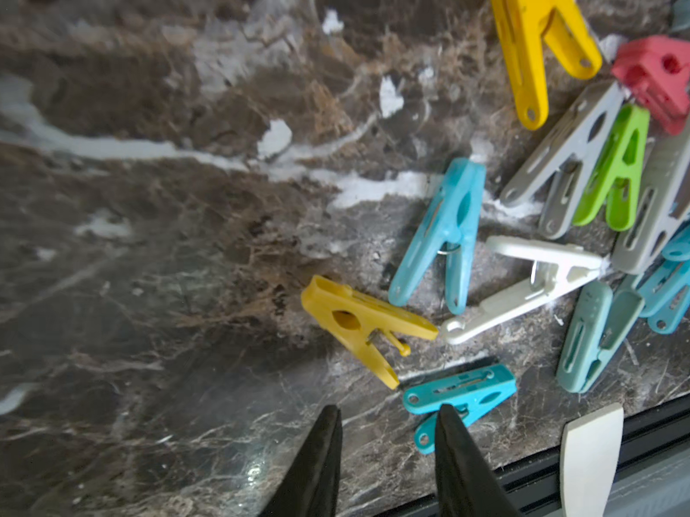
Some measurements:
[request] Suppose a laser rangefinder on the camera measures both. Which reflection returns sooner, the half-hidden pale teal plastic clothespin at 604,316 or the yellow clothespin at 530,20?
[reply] the yellow clothespin
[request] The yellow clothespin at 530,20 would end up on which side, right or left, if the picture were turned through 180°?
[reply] left
